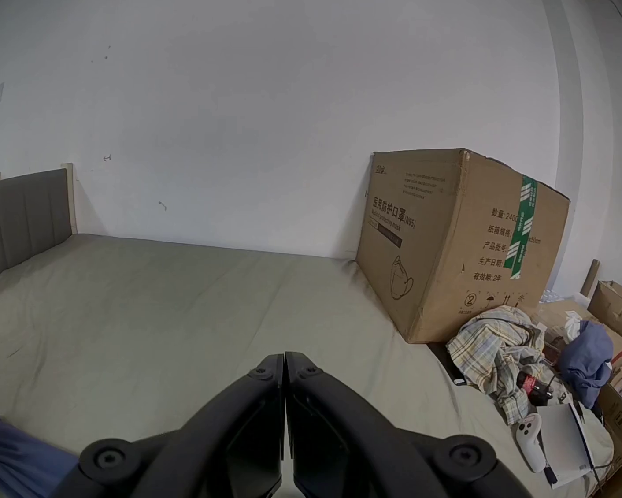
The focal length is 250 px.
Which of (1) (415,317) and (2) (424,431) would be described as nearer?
(2) (424,431)

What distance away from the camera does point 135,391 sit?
0.322m

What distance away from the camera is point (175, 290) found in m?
0.666

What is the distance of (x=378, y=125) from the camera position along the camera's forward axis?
98.4 cm

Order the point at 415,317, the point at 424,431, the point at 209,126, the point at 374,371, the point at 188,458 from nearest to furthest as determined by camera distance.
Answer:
the point at 188,458 → the point at 424,431 → the point at 374,371 → the point at 415,317 → the point at 209,126

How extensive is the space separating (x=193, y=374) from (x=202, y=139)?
91.4 cm

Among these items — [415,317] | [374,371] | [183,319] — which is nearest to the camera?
[374,371]

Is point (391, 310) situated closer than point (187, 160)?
Yes

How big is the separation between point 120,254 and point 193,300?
48.7cm

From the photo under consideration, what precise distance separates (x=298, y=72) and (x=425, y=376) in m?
1.132

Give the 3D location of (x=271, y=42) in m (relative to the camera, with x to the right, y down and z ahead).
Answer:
(-0.147, -0.876, 0.816)

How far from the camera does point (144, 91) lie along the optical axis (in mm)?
809

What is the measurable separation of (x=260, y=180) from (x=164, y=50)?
78.9 centimetres

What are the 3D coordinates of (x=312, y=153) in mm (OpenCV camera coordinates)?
(11, -400, 1003)

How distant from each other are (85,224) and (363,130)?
4.817ft

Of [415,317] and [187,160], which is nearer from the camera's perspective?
[415,317]

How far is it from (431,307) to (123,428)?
2.255ft

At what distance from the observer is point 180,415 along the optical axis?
31.2 cm

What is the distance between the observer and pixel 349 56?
0.867 metres

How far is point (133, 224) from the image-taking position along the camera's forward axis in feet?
3.291

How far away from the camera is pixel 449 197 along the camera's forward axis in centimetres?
50.6

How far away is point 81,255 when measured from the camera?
0.728 m

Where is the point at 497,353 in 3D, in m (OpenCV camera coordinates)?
(0.439, 0.239, 0.449)
